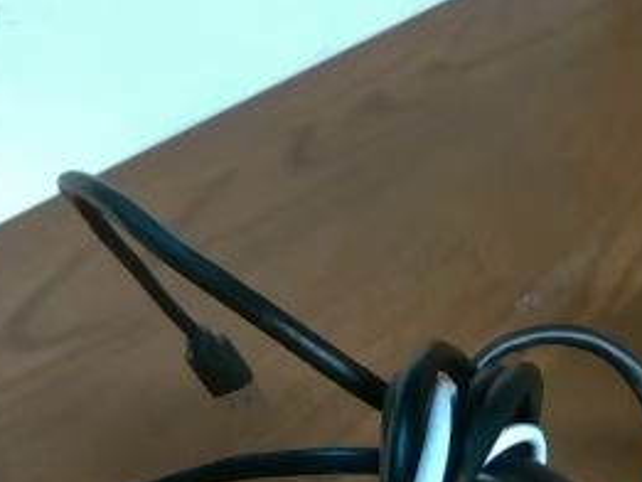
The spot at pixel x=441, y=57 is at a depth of 72.3 cm.
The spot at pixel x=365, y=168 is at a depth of 62.2 cm.
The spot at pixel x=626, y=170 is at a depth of 60.5 cm.
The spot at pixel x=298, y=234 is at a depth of 57.5 cm.
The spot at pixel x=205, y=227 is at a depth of 58.5 cm.
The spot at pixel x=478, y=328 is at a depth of 50.6 cm.
